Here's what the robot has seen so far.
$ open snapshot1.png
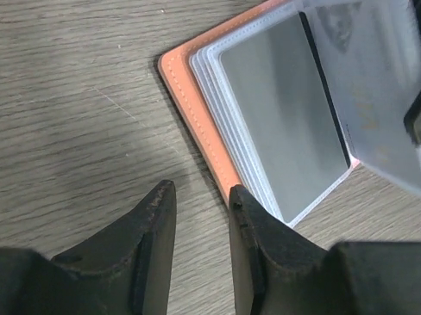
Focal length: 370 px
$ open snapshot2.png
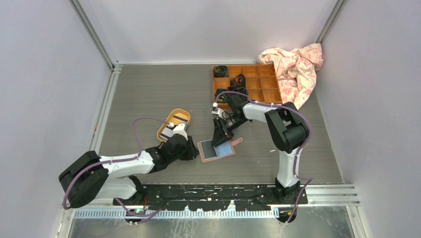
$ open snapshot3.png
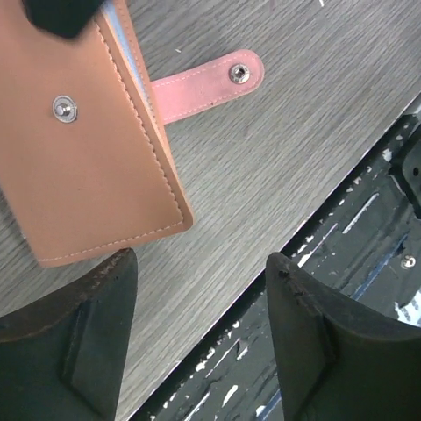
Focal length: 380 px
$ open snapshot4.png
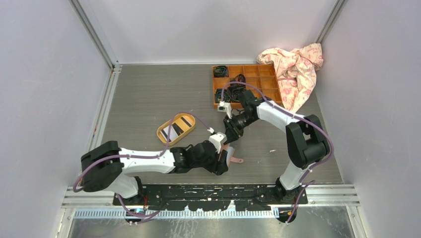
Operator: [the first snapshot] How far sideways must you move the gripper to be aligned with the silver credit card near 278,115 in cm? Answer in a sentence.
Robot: Compared with the fingertips, the silver credit card near 278,115 sits off to the side by 3.6 centimeters right.
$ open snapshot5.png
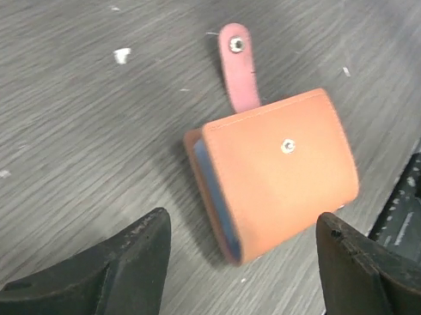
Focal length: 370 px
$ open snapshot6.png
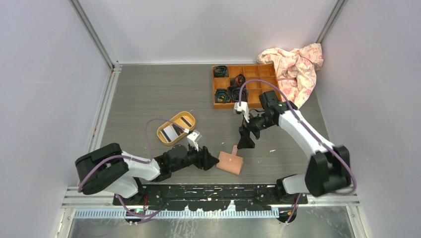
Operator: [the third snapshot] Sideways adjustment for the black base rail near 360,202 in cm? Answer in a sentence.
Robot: The horizontal offset in the image from the tool tip to the black base rail near 360,202 is 10.6 centimeters right.
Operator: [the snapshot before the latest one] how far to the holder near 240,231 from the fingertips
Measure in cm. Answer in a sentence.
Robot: The holder near 240,231 is located 3.3 centimeters from the end effector's fingertips.
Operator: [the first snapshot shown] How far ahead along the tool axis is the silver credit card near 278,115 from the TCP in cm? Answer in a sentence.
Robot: Along the gripper's pointing direction, the silver credit card near 278,115 lies ahead of the fingertips by 4.2 centimeters.
